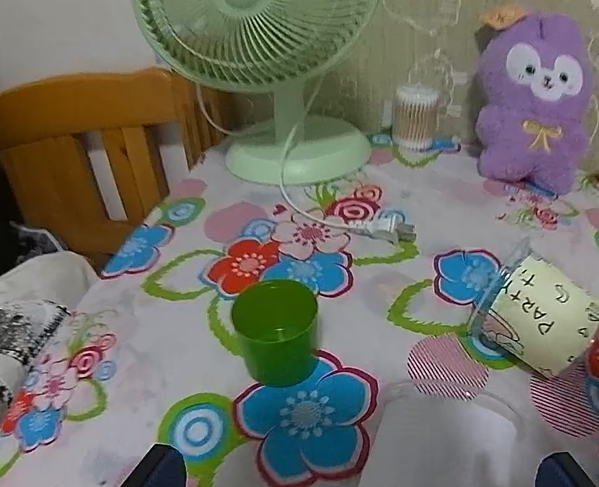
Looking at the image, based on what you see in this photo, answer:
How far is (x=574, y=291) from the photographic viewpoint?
21.0 cm

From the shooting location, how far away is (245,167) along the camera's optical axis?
0.469m

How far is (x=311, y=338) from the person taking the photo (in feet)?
0.775

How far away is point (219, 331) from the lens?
0.956 ft

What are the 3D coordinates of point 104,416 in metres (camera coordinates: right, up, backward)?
(-0.132, -0.105, -0.239)

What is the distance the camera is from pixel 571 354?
19.7cm

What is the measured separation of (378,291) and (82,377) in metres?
0.229

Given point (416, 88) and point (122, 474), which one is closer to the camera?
point (122, 474)

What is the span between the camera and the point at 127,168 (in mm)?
670

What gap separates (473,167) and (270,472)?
41.4 cm

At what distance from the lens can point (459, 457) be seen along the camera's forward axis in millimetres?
141

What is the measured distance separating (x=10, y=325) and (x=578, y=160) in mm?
707

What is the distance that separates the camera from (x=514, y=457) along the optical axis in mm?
194

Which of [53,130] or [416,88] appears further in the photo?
[53,130]

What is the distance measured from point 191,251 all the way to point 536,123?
0.375 meters

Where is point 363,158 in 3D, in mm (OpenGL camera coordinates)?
(72, 101, -485)

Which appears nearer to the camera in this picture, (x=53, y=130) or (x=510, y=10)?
(x=510, y=10)

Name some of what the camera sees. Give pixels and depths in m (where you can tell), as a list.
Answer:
- wooden chair (62,175): 0.715 m
- white liner (440,466): 0.140 m
- green desk fan (257,14): 0.311 m
- purple plush (535,102): 0.389 m
- green cup (276,332)
- cotton swab jar (414,115): 0.488 m
